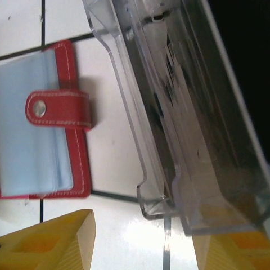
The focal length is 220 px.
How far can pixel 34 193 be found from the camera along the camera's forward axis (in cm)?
15.4

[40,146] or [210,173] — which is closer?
[210,173]

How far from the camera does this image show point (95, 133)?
140mm

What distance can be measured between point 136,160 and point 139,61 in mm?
55

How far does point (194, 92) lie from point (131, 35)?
0.159ft

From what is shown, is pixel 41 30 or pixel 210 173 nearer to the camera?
pixel 210 173

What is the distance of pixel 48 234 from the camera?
70 millimetres

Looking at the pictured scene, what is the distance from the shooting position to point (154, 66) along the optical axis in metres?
0.116

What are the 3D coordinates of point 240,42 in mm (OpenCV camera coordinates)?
(50, -43, 103)

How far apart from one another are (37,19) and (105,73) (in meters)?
0.080

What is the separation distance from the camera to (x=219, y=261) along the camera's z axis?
63 millimetres

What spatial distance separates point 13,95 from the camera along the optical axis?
155 mm

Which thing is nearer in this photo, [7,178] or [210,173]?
[210,173]

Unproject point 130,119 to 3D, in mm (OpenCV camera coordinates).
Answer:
(-3, -9, 128)

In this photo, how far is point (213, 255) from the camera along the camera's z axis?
6.6 centimetres

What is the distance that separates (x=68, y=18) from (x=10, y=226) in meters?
0.170

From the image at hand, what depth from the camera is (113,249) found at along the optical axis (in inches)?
5.28
